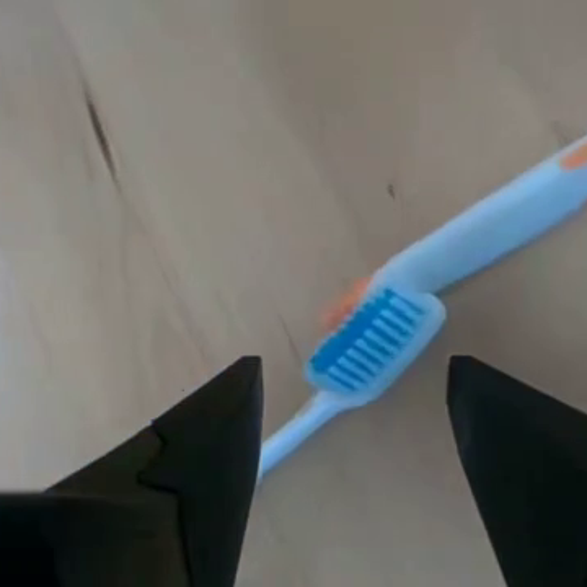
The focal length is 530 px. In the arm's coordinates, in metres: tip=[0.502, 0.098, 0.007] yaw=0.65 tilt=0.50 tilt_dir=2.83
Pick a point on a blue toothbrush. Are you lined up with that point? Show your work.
Blue toothbrush: pixel (366, 346)
Spot straight below the gripper: (365, 377)
Offset right in the image ≈ 0.001 m
Offset up in the image ≈ 0.007 m
Image right, in the arm's axes = (cos(yaw), sin(yaw)) = (cos(0.65), sin(0.65)) = (0.796, 0.605)
Image up, in the arm's axes = (-sin(yaw), cos(yaw)) = (-0.605, 0.796)
Move = offset right × image right + offset up × image up = 0.001 × (0.796, 0.605) + 0.007 × (-0.605, 0.796) = (-0.003, 0.006) m
New position = tip + move = (0.502, 0.098) + (-0.003, 0.006) = (0.499, 0.104) m
Length of the move = √((-0.003)² + 0.006²) = 0.007 m
Lined up (within 0.02 m)? 0.007 < 0.02, so yes
